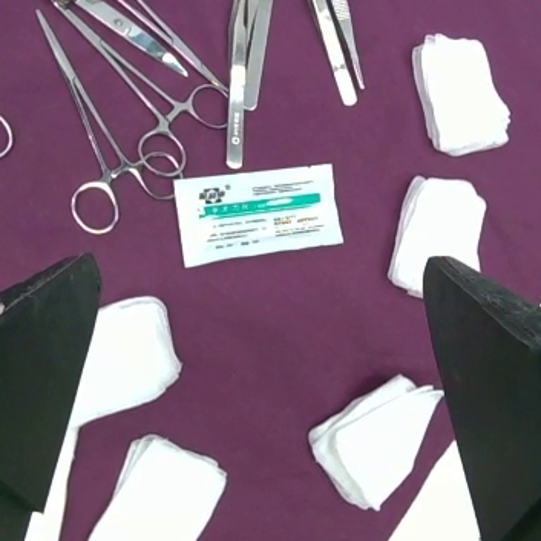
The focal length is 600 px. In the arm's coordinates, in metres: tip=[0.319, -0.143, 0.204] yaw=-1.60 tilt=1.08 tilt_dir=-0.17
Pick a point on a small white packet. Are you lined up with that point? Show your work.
Small white packet: at (255, 212)
Where the gripper would land if it went straight down: (187, 287)
Offset right in the picture: about 0.037 m
Offset up in the picture: about 0.043 m
Picture right, in the arm's axes = (cos(yaw), sin(yaw)) = (cos(-1.60), sin(-1.60)) = (-0.029, -1.000)
Picture up, in the arm's axes = (-sin(yaw), cos(yaw)) = (1.000, -0.029)
Move = offset right * picture right + offset up * picture up = 0.037 * (-0.029, -1.000) + 0.043 * (1.000, -0.029) = (0.042, -0.038) m
New position = tip + move = (0.319, -0.143) + (0.042, -0.038) = (0.361, -0.181) m
Distance to move = sqrt(0.042^2 + (-0.038)^2) = 0.057 m
Lined up (within 0.02 m)? 0.057 >= 0.02, so no
